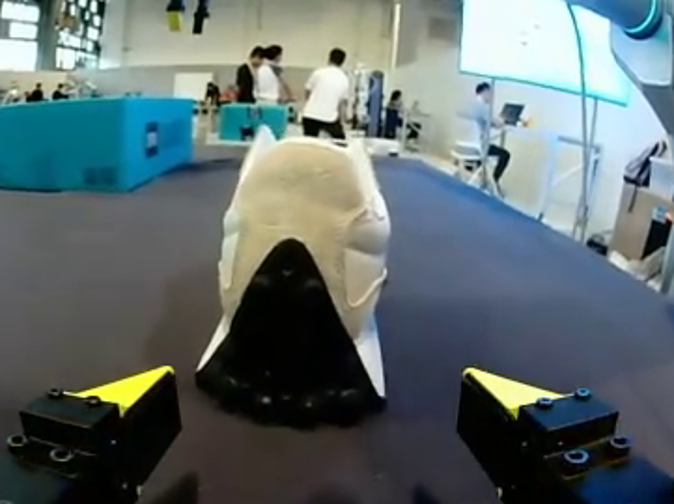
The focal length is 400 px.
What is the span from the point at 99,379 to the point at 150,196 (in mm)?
386

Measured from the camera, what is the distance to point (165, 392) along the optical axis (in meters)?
0.103

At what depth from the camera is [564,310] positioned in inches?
11.60

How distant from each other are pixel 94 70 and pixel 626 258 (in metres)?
7.778

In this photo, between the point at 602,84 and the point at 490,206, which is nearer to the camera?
the point at 490,206

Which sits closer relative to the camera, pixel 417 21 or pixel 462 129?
pixel 462 129

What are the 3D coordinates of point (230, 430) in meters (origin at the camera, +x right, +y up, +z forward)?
(-0.046, -0.080, 0.159)

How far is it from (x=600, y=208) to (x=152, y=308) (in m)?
3.838

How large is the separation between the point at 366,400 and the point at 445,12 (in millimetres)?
6876

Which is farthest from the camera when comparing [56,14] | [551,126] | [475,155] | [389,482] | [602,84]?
[56,14]

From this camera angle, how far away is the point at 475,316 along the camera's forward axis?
28.1cm

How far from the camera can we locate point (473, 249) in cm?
42.5

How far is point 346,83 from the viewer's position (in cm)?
379.8

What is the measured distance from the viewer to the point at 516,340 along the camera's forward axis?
24.9 centimetres

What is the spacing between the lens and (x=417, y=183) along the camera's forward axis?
2.537ft

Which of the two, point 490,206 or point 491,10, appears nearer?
point 490,206

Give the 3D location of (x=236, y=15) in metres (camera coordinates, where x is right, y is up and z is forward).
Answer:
(-1.792, 4.227, 6.019)

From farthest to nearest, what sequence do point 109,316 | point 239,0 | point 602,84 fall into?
1. point 239,0
2. point 602,84
3. point 109,316

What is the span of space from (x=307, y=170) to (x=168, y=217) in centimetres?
33.5

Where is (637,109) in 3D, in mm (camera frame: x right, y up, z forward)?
(2506, 1117, 2404)

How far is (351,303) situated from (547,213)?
3775mm

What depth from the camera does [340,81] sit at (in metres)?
3.763

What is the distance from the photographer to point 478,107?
11.398ft
